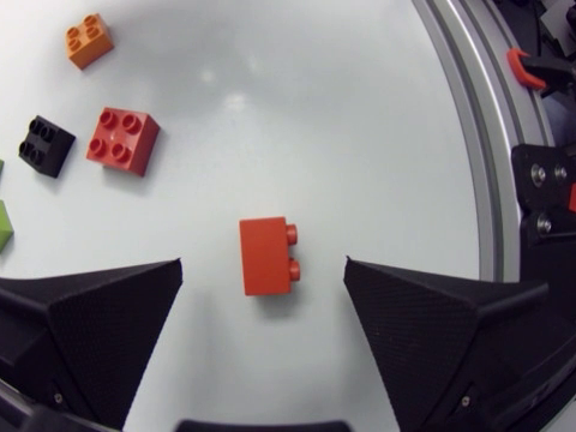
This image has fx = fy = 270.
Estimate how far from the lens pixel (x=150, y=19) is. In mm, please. 142
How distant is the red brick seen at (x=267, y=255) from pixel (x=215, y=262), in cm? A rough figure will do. 4
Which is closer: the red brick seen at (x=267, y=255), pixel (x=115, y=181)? red brick seen at (x=267, y=255)
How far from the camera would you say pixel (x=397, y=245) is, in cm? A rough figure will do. 15
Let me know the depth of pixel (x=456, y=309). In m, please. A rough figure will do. 0.05
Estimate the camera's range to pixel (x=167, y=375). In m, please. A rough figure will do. 0.13
